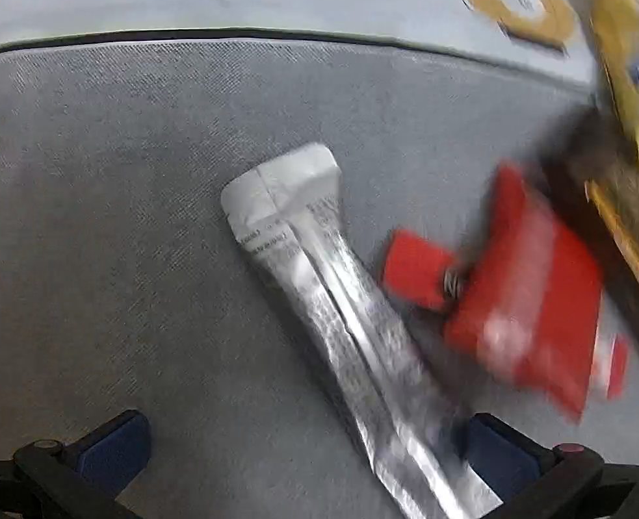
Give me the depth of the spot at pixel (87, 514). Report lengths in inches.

approximately 2.5 inches

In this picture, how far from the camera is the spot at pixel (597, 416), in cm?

approximately 16.9 centimeters

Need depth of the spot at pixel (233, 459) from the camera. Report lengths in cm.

approximately 15.7 centimeters

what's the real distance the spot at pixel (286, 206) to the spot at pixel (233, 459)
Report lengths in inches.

approximately 3.7 inches

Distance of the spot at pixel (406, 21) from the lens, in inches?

approximately 7.8 inches

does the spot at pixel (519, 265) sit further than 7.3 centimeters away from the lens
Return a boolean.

true

